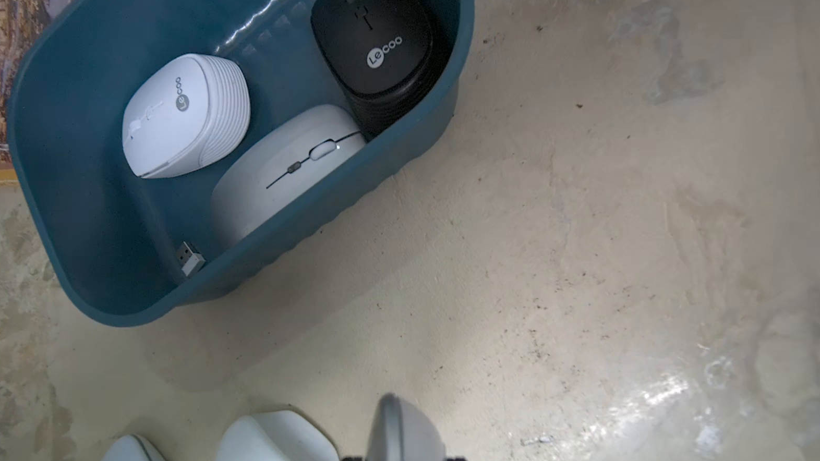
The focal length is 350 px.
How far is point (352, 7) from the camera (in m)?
0.181
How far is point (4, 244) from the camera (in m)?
0.264
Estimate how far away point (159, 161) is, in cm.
20.0
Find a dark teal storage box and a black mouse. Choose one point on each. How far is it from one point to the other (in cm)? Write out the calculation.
Dark teal storage box: pixel (115, 221), depth ≈ 22.1 cm
Black mouse: pixel (378, 36), depth ≈ 17.3 cm
Offset across the image ≈ 18.8 cm
Depth offset = 22.1 - 17.3 = 4.8 cm
Distance = √(offset across the image² + depth offset²) = √(18.8² + 4.8²) = 19.4 cm
